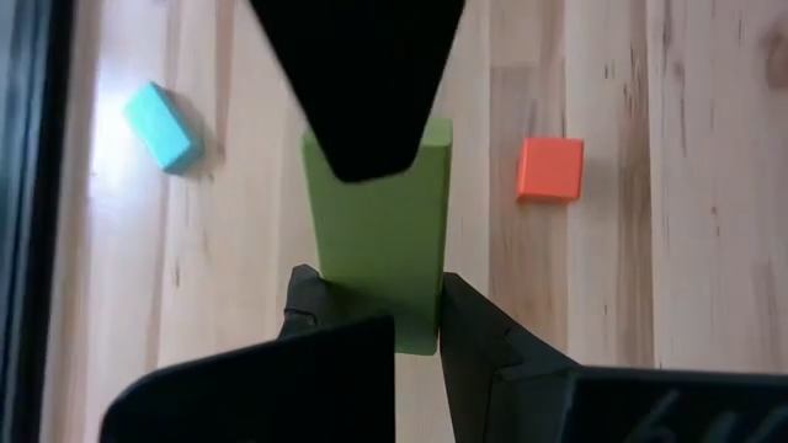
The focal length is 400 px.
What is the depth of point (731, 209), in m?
0.20
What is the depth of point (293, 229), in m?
0.26
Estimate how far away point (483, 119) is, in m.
0.24
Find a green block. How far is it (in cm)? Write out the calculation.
Position in the image: (376, 240)
Edge pixels: (315, 236), (445, 236)
Apparent size = 445 - 315 = 130 px
Actual size ≈ 2.7 cm
Distance = focal length × actual size / apparent size = 400 × 2.7 / 130 = 8.3 cm
